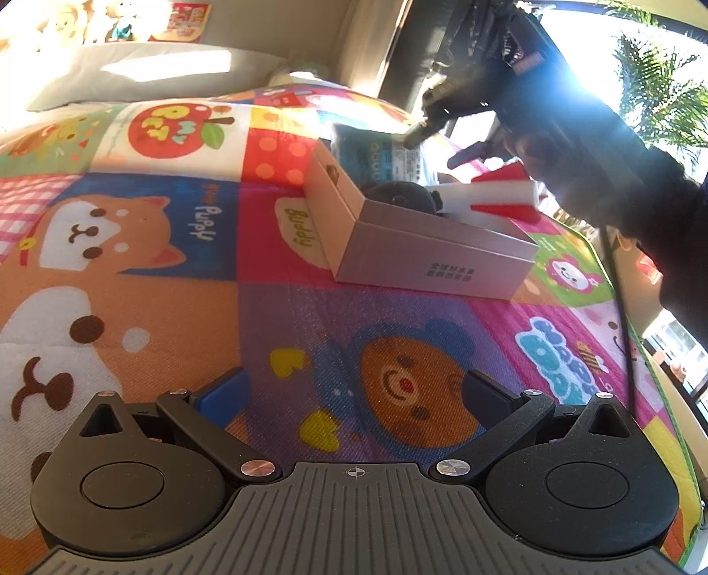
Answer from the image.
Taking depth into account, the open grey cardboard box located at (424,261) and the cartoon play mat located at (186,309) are 17.8 centimetres apart.
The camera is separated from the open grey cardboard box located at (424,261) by 25.8 centimetres.
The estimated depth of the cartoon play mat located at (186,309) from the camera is 17.8 centimetres.
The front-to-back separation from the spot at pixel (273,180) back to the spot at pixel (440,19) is 65.1 centimetres.
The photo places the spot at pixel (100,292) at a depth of 16.1 centimetres.
